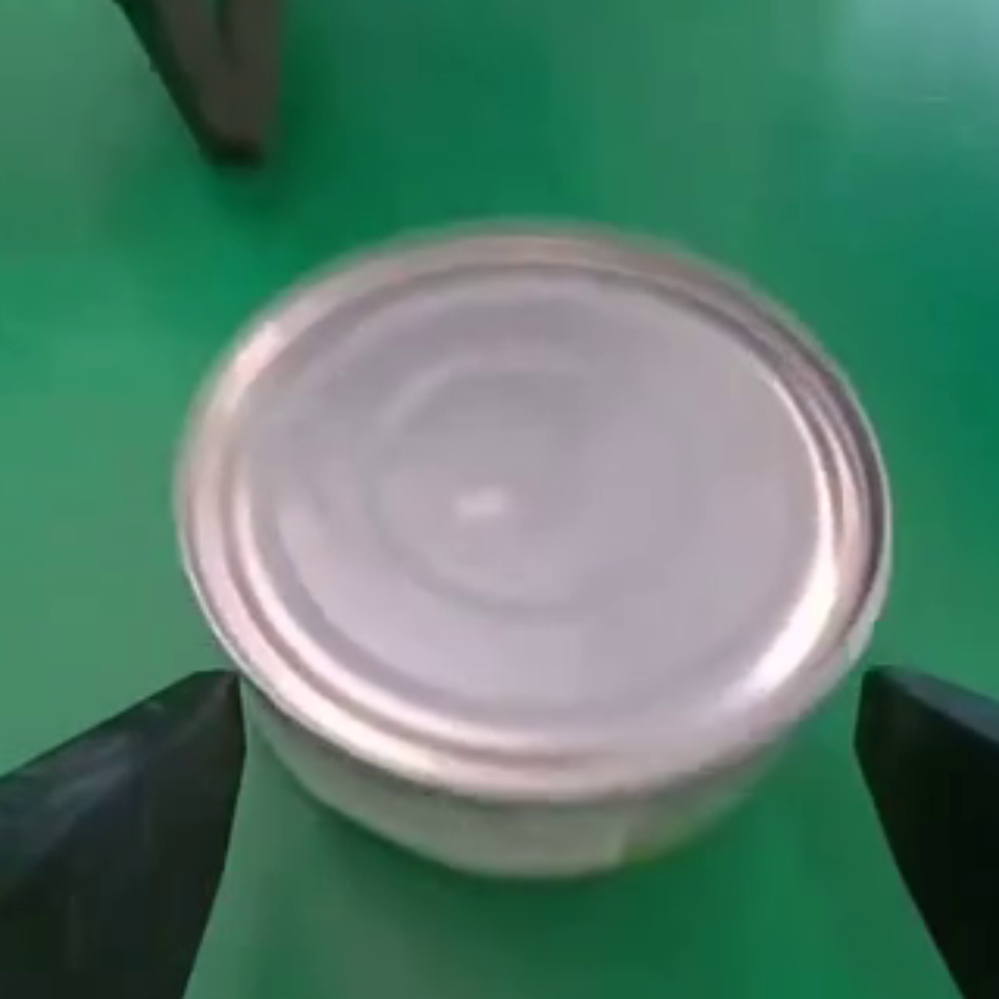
1. How far does the silver-lidded tin located at x=535, y=516 sit from the gripper fingertips (cm)? No need to be exact. Spell it out.
two centimetres
